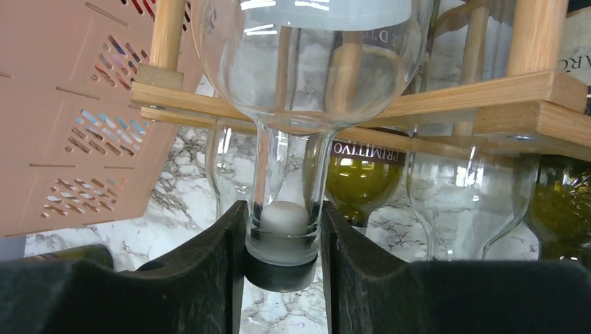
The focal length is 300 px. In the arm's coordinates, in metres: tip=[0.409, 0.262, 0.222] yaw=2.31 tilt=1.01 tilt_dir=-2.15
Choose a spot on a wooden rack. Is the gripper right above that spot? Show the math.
Wooden rack: pixel (526, 106)
Going straight down, the gripper lands at: (286, 207)
Gap right in the picture ≈ 0.090 m
Gap up in the picture ≈ 0.030 m
Picture right, in the arm's axes = (cos(yaw), sin(yaw)) = (cos(2.31), sin(2.31)) = (-0.674, 0.739)
Picture up, in the arm's axes = (-sin(yaw), cos(yaw)) = (-0.739, -0.674)
Move = gap right × picture right + gap up × picture up = 0.090 × (-0.674, 0.739) + 0.030 × (-0.739, -0.674) = (-0.083, 0.046) m
New position = tip + move = (0.409, 0.262) + (-0.083, 0.046) = (0.326, 0.308) m
Distance to move = √((-0.083)² + 0.046²) = 0.095 m
Lined up (within 0.02 m)? 0.095 ≥ 0.02, so no
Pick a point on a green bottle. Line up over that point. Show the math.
Green bottle: pixel (559, 212)
Going straight down, the gripper lands at: (286, 207)
Gap right in the picture ≈ 0.144 m
Gap up in the picture ≈ -0.007 m
Picture right, in the arm's axes = (cos(yaw), sin(yaw)) = (cos(2.31), sin(2.31)) = (-0.674, 0.739)
Picture up, in the arm's axes = (-sin(yaw), cos(yaw)) = (-0.739, -0.674)
Move = gap right × picture right + gap up × picture up = 0.144 × (-0.674, 0.739) + (-0.007) × (-0.739, -0.674) = (-0.092, 0.111) m
New position = tip + move = (0.409, 0.262) + (-0.092, 0.111) = (0.317, 0.373) m
Distance to move = √((-0.092)² + 0.111²) = 0.144 m
Lined up before the move (within 0.02 m)? 0.144 ≥ 0.02, so no
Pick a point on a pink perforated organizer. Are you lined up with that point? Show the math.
Pink perforated organizer: pixel (85, 152)
Going straight down, the gripper lands at: (286, 207)
Gap right in the picture ≈ -0.275 m
Gap up in the picture ≈ 0.055 m
Picture right, in the arm's axes = (cos(yaw), sin(yaw)) = (cos(2.31), sin(2.31)) = (-0.674, 0.739)
Picture up, in the arm's axes = (-sin(yaw), cos(yaw)) = (-0.739, -0.674)
Move = gap right × picture right + gap up × picture up = -0.275 × (-0.674, 0.739) + 0.055 × (-0.739, -0.674) = (0.145, -0.240) m
New position = tip + move = (0.409, 0.262) + (0.145, -0.240) = (0.554, 0.022) m
Distance to move = √(0.145² + (-0.240)²) = 0.280 m
Lined up (within 0.02 m)? 0.280 ≥ 0.02, so no
